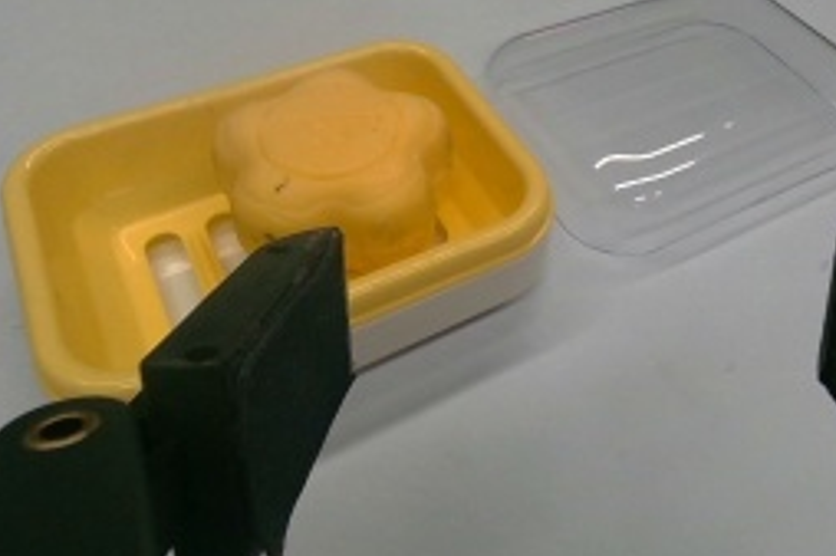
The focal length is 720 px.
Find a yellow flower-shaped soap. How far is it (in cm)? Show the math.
Position in the image: (334, 149)
Edges: (217, 153), (435, 182)
Span in pixels = sqrt((435 - 217)**2 + (182 - 153)**2) = 220 px
True span ~ 5.7 cm
Depth = focal length * true span / span in pixels = 720 * 5.7 / 220 = 18.7 cm
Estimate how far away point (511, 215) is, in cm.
18.6
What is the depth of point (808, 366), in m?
0.204
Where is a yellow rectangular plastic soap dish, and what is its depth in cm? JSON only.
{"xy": [113, 192], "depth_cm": 20.4}
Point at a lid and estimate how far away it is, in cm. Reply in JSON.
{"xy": [689, 106], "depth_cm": 27.5}
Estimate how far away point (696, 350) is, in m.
0.205
